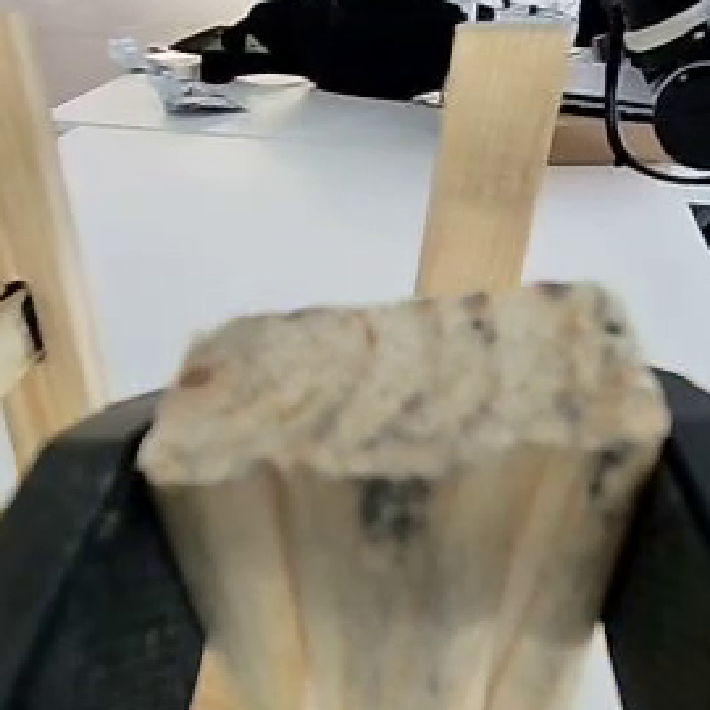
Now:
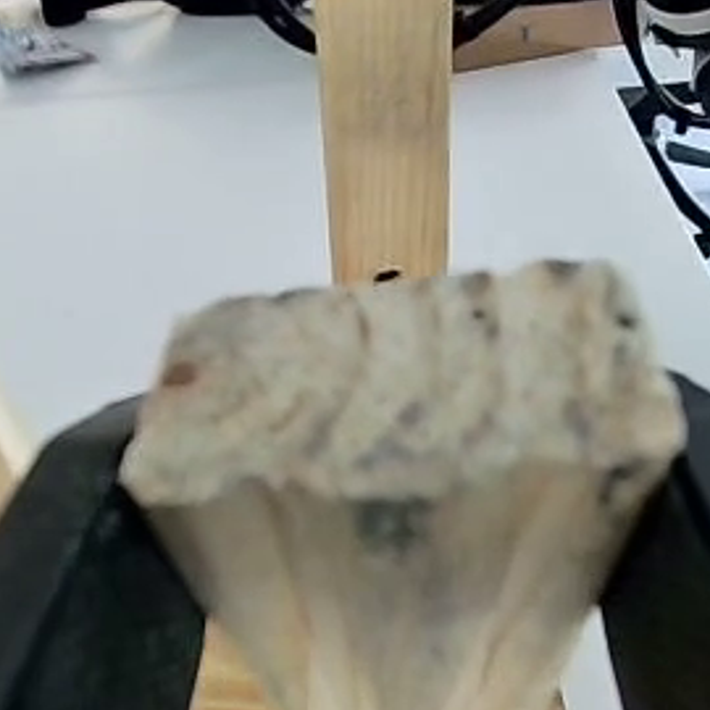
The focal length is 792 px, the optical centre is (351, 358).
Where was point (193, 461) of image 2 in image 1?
moved
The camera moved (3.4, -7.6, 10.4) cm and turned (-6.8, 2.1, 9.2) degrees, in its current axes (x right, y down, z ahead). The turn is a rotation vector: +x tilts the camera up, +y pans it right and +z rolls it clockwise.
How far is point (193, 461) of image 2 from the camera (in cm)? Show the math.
Same point in image 1: it moved, so can't triangulate
Estimated depth ≈ 6.7 cm
